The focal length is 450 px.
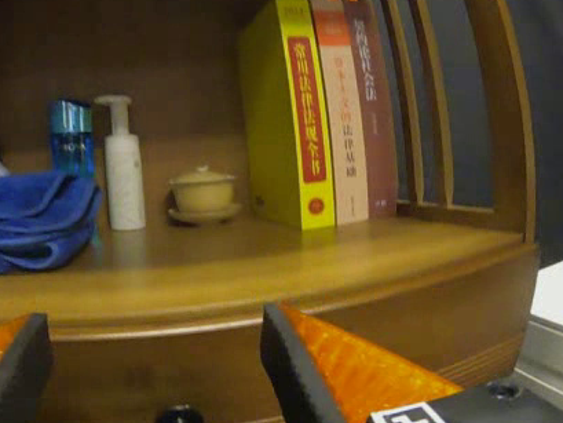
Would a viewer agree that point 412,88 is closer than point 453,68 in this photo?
Yes

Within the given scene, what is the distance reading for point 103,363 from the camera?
22.7 centimetres

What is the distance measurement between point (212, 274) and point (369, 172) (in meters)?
0.249

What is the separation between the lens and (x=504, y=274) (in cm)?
31.3

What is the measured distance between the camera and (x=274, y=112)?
1.695 feet

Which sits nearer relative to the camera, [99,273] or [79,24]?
[99,273]

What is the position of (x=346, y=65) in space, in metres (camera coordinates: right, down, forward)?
(0.080, -0.183, 0.485)

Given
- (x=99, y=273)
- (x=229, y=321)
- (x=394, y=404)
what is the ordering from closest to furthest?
(x=394, y=404) → (x=229, y=321) → (x=99, y=273)

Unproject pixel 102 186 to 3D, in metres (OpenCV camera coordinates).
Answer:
(-0.233, -0.034, 0.558)

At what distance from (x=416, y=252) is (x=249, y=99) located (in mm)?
352

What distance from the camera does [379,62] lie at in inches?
19.67

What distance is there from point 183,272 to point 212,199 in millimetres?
215

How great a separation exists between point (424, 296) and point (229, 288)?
0.131 meters

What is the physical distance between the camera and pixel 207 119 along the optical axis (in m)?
0.612

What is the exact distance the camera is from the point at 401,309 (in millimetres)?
284

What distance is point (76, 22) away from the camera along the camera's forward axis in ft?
1.775

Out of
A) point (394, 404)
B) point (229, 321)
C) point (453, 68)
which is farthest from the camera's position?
point (453, 68)

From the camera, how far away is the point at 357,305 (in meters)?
0.274

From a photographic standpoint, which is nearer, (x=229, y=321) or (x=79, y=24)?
(x=229, y=321)

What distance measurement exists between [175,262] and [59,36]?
1.422ft

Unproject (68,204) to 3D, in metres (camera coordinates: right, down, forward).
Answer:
(-0.191, -0.003, 0.376)

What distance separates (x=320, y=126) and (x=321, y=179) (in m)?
0.066

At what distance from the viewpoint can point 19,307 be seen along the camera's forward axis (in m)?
0.240
